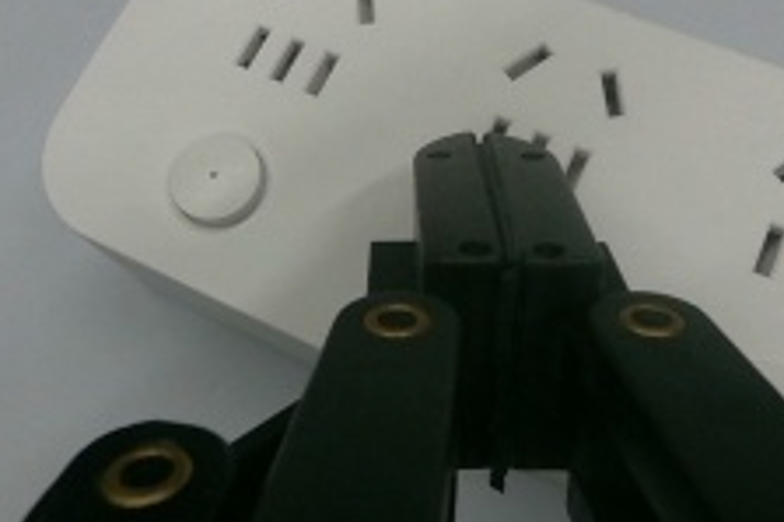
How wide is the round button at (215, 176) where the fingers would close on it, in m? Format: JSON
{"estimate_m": 0.014}
